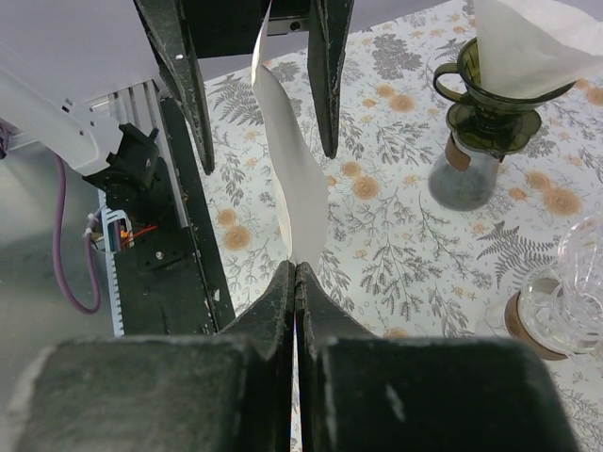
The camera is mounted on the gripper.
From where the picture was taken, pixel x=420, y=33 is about 700 mm away.
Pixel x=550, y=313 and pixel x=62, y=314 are 573 mm apart.
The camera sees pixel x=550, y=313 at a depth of 307 mm.
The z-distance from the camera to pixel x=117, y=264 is 530 mm.
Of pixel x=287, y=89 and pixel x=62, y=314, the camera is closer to pixel x=62, y=314.
